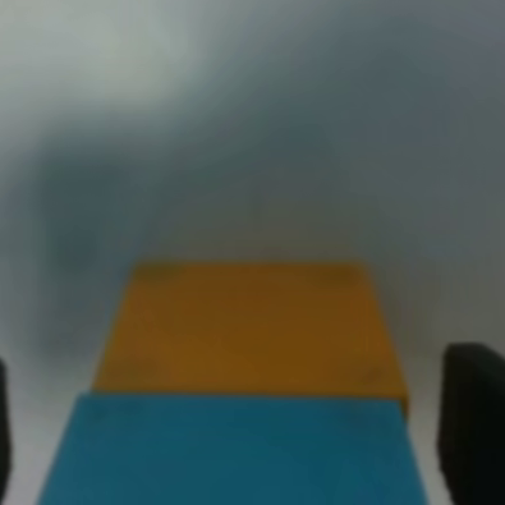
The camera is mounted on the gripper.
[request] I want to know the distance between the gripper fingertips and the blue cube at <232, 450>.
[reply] 3.5cm
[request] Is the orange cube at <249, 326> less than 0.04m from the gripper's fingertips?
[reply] yes
